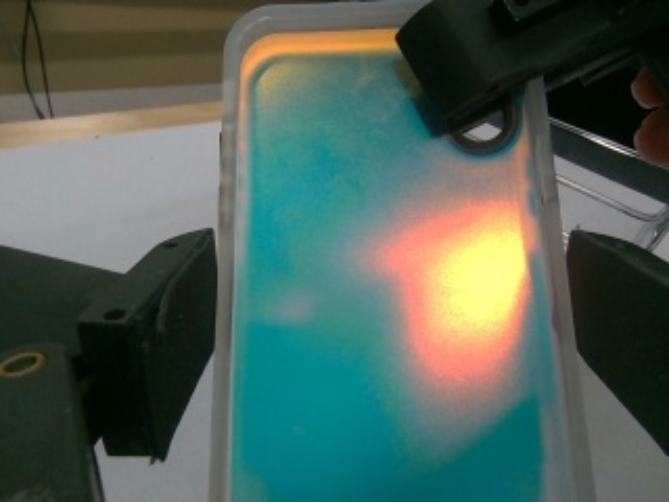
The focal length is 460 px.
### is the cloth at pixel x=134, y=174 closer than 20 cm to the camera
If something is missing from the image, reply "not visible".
not visible

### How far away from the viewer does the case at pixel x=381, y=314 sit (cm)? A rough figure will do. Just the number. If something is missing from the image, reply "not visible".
9

